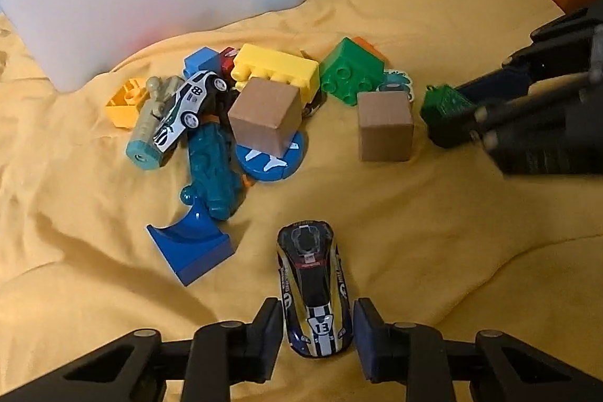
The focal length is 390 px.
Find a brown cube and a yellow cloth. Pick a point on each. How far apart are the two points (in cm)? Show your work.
Brown cube: pixel (385, 125), depth ~ 19.5 cm
Yellow cloth: pixel (55, 224), depth ~ 19.6 cm
Gap across the image ~ 19.8 cm
Depth gap = 19.6 - 19.5 = 0.1 cm
Total distance = sqrt(gap across the image**2 + depth gap**2) = sqrt(19.8**2 + 0.1**2) = 19.8 cm
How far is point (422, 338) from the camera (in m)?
0.094
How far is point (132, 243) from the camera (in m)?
0.191
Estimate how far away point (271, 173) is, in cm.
20.6
